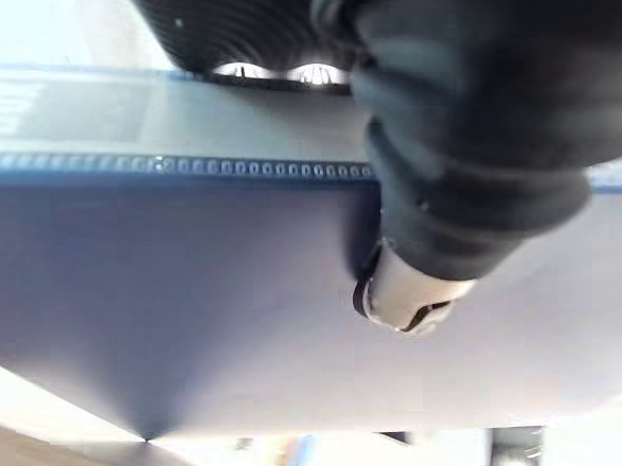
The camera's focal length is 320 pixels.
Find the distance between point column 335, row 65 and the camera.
3.1 in

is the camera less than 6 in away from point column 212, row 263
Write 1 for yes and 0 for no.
1

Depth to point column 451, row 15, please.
1.5 in

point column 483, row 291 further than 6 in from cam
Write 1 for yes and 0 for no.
0

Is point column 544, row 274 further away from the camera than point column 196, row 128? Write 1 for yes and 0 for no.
1

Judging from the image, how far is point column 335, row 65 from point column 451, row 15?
1.8 in

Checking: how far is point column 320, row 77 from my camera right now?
3.5 in

